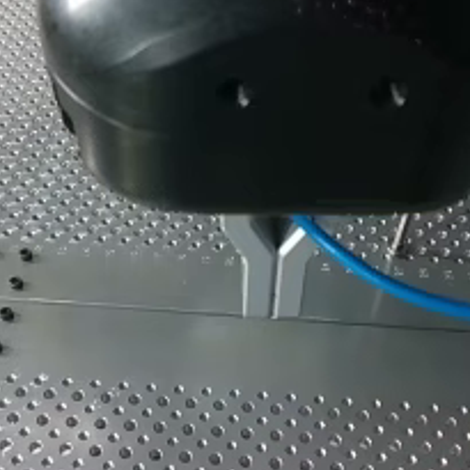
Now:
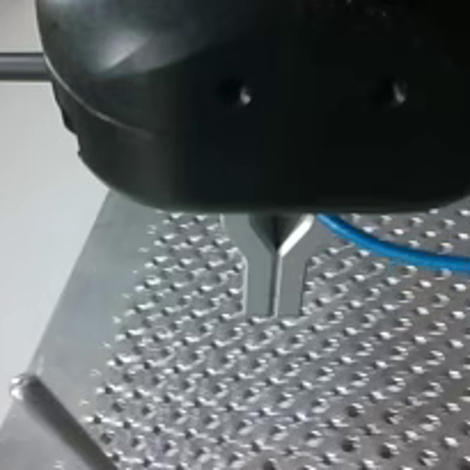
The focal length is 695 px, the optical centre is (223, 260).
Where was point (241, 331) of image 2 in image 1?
out of view
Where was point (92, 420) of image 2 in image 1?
out of view
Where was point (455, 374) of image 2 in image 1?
out of view
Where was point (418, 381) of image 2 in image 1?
out of view
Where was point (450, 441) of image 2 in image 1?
out of view
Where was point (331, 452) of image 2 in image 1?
out of view
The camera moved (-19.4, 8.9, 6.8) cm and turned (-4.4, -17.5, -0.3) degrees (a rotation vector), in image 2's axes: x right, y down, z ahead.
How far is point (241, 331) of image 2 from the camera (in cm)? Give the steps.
In image 1: out of view, so can't triangulate
Estimated depth ≈ 44.2 cm
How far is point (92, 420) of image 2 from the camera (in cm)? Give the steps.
In image 1: out of view, so can't triangulate
Estimated depth ≈ 42.4 cm
